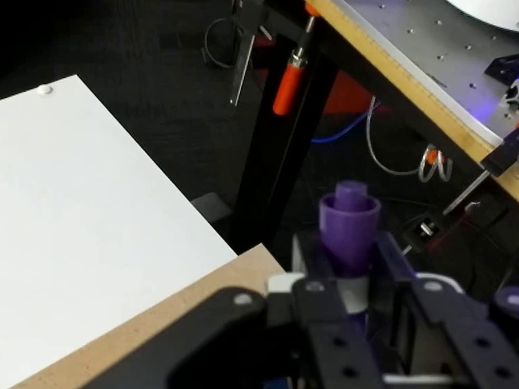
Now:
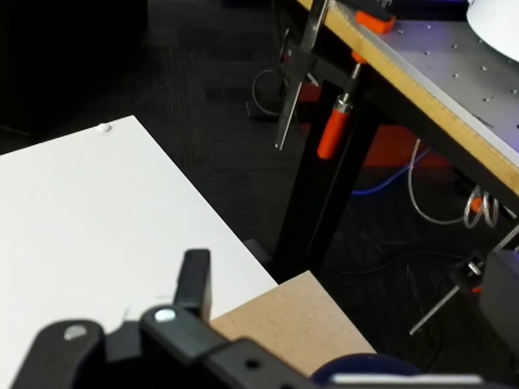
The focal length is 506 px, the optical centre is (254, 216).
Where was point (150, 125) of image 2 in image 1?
[101, 75]
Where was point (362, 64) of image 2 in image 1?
[316, 17]
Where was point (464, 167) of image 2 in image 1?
[418, 127]
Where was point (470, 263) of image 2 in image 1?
[422, 224]
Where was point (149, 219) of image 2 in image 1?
[98, 189]
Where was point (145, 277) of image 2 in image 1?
[99, 254]
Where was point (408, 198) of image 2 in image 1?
[366, 148]
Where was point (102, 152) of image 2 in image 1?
[44, 117]
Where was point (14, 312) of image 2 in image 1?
out of view
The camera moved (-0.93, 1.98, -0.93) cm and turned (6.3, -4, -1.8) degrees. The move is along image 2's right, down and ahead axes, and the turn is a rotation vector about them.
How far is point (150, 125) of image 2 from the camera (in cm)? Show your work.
Same point in image 1: (101, 75)
Lens distortion: small
Corrected for the turn = (101, 75) rotated by (-6.3, 4, 1.8) degrees = (145, 131)
Disparity in y = 131 - 125 = 6 px, too small to triangulate
Depth ≈ 150.2 cm
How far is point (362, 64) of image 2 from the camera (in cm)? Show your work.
Same point in image 1: (316, 17)
Lens distortion: small
Corrected for the turn = (316, 17) rotated by (-6.3, 4, 1.8) degrees = (355, 80)
Disparity in y = 80 - 64 = 16 px
Pixels from centre = 80 - 216 = -136 px
Depth = (focal length × move down - pixels from centre × move ahead) / disparity = (506 × 1.98 - (-136) × (-0.93)) / 16 = (1001.88 - 126.48) / 16 = 875.4 / 16 = 54.7 cm
